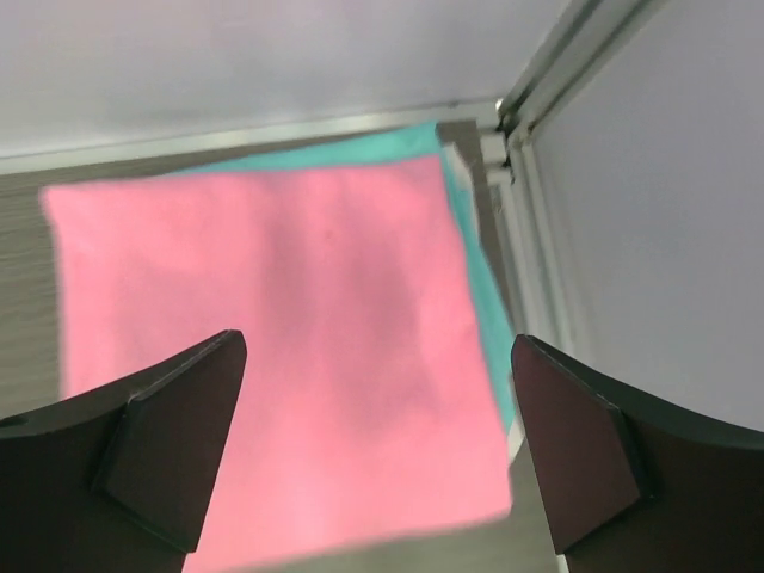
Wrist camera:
Approach-axis distance from fingertips to the pink cloth at (367, 438), please. [millimeters]
It's 18 mm.
Lateral offset, tool tip to the pink cloth at (367, 438), in millimeters?
It comes to 6 mm left.
